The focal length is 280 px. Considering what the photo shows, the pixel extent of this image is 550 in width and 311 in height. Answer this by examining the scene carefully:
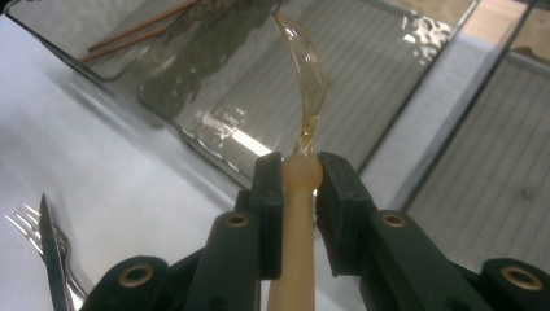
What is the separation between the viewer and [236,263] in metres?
0.055

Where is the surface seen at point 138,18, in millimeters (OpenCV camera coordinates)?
(-162, -162, 332)

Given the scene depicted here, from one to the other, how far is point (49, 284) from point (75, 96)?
0.187 m

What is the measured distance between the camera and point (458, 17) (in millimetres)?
283

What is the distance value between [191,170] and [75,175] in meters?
0.112

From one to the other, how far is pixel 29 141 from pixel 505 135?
1.449ft

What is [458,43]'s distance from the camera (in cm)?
27.6

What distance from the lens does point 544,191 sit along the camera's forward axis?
213mm

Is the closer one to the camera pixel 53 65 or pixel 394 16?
pixel 394 16

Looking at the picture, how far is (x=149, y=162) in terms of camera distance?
0.850 feet

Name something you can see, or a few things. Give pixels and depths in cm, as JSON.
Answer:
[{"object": "spoon", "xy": [298, 195], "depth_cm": 8.6}]

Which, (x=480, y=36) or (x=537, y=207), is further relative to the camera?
(x=480, y=36)

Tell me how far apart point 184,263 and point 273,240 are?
22 millimetres

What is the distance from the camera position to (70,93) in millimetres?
301

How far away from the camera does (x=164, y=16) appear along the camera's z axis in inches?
12.72

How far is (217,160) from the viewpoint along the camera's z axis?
250 millimetres

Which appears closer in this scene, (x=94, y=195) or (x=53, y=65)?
(x=94, y=195)

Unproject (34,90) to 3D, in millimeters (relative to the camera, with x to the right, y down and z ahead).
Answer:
(-264, -72, 308)
